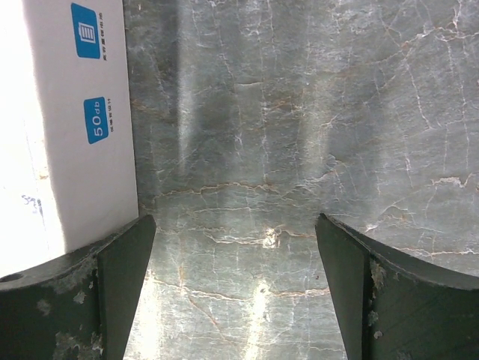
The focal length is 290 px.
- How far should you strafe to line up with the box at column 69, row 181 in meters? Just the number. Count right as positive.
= -0.057
